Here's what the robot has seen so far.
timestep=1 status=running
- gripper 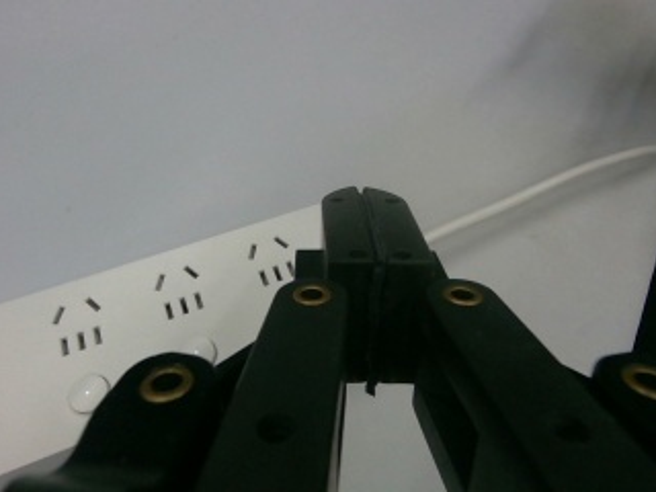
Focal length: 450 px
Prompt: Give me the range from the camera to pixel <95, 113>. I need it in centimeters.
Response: roughly 28.1 centimetres

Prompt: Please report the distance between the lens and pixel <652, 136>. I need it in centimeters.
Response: roughly 29.8 centimetres

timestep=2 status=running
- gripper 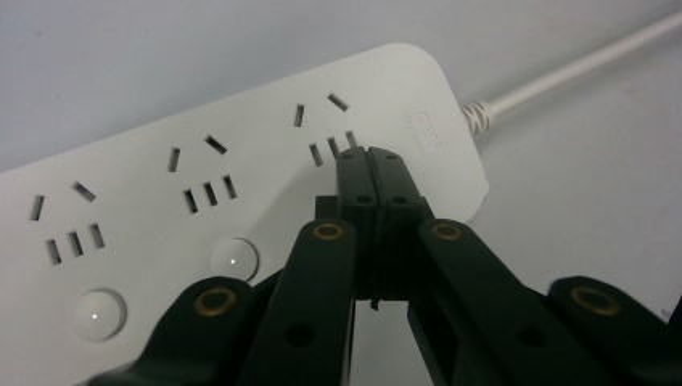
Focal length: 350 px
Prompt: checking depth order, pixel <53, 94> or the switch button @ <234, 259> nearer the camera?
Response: the switch button @ <234, 259>

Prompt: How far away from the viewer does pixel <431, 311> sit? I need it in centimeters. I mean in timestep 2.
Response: roughly 7.2 centimetres

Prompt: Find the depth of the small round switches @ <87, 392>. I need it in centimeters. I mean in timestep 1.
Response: roughly 17.1 centimetres

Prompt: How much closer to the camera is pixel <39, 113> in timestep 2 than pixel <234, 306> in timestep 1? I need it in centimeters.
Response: 5.3 centimetres

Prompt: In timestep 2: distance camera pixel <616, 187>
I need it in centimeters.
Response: roughly 15.8 centimetres

